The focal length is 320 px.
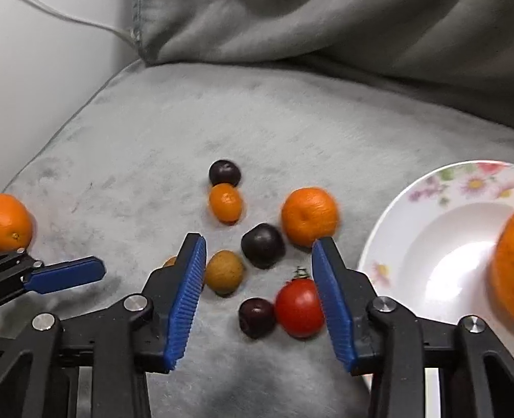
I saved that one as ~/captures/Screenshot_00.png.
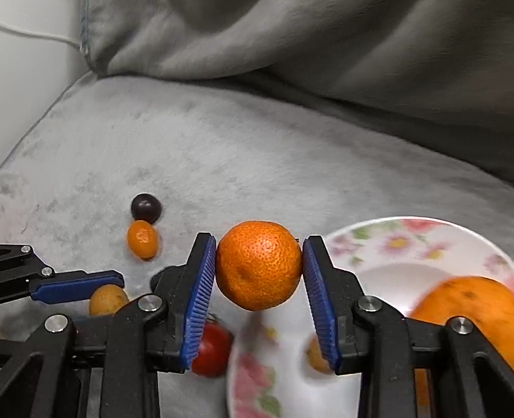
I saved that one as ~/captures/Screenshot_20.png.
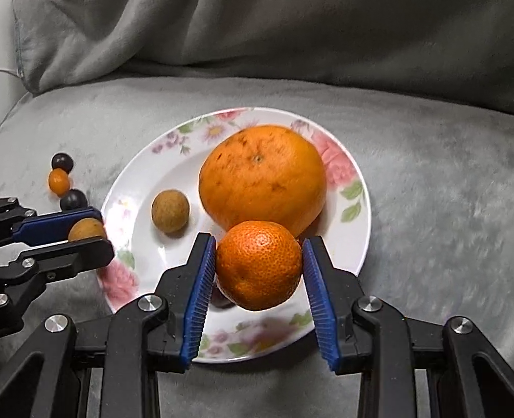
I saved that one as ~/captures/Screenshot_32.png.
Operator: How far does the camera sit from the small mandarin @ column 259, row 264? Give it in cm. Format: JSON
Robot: {"estimate_cm": 11.4}
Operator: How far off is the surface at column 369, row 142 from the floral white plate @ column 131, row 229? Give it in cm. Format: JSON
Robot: {"estimate_cm": 18.8}
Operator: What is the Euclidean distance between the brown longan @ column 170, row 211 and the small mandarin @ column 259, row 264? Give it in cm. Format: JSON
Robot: {"estimate_cm": 10.9}
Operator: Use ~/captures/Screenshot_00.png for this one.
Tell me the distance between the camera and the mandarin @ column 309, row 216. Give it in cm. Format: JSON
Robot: {"estimate_cm": 18.5}
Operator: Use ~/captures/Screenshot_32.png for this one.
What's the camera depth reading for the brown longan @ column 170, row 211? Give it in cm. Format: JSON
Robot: {"estimate_cm": 20.4}
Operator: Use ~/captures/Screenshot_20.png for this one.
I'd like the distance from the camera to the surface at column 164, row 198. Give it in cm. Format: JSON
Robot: {"estimate_cm": 25.0}
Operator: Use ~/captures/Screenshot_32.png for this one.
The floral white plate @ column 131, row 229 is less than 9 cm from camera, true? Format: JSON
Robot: {"estimate": false}
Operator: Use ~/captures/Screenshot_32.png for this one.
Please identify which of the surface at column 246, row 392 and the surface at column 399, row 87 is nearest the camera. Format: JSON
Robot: {"estimate": "surface at column 246, row 392"}
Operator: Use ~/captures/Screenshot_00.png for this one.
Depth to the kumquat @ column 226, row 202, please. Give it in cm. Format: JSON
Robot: {"estimate_cm": 21.9}
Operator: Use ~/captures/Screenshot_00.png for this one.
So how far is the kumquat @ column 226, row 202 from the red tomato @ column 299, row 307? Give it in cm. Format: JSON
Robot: {"estimate_cm": 9.2}
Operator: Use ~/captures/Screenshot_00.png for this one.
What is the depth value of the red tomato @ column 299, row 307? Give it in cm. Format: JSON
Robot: {"estimate_cm": 16.3}
